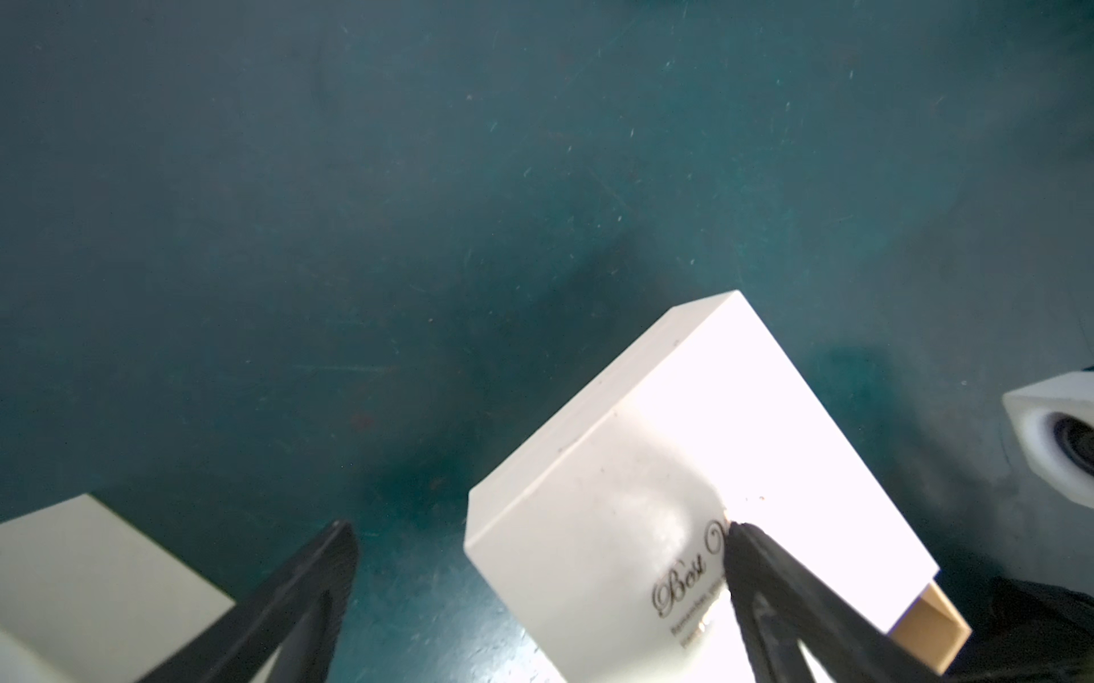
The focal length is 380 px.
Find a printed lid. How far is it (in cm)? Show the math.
Location: (682, 451)
Endpoints: (538, 644), (837, 427)
Size in pixels = √((837 - 538)² + (644 - 427)²) = 369 px
True size ≈ 8.8 cm
Depth = focal length × true size / size in pixels = 380 × 8.8 / 369 = 9.1 cm
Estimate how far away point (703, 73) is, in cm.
13.8
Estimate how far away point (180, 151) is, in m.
0.11
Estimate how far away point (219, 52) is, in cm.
11.7
